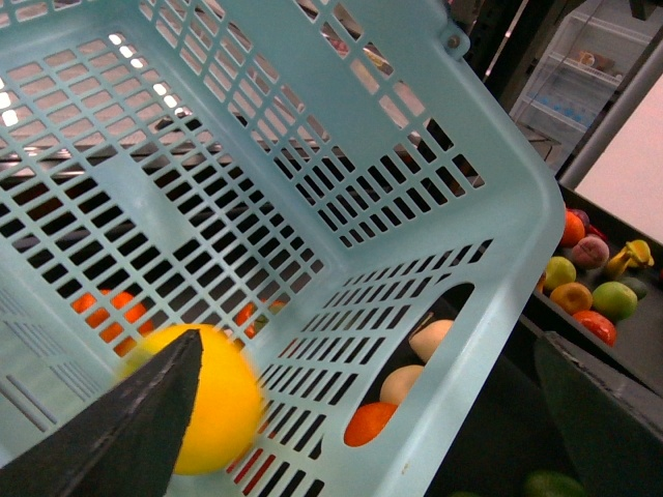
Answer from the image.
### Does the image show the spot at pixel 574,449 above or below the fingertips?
below

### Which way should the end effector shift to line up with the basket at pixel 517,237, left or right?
right

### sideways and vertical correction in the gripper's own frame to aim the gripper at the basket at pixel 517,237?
3.9 inches to the right / 1.7 inches down

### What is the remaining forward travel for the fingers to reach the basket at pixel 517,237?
5.4 inches

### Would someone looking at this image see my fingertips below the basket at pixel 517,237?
yes

